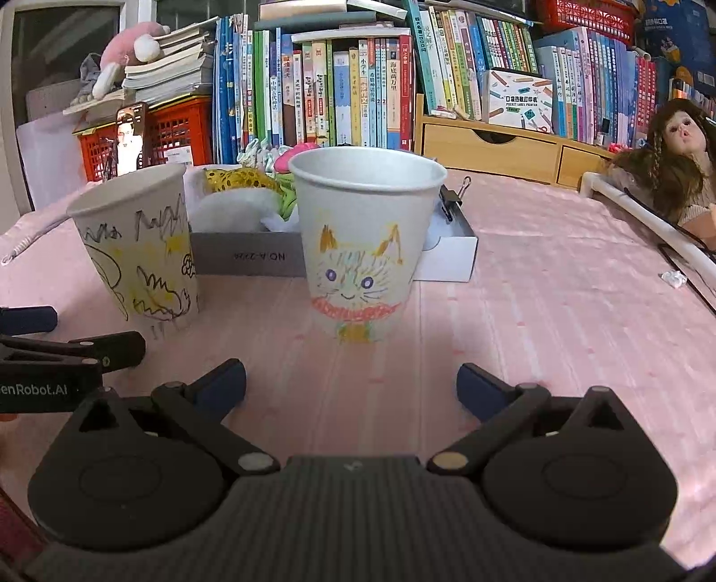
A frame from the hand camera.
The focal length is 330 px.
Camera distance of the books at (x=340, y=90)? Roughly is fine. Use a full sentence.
The distance between the lens and the books at (x=340, y=90) is 52 centimetres.
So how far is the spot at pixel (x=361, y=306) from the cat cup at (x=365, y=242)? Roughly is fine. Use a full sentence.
The real-world distance between the spot at pixel (x=361, y=306) and the cat cup at (x=365, y=242) is approximately 4 centimetres.
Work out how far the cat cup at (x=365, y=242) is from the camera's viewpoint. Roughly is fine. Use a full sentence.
Seen from the camera, the cat cup at (x=365, y=242) lies at a depth of 14 centimetres.
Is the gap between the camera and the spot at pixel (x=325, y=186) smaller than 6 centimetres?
No.
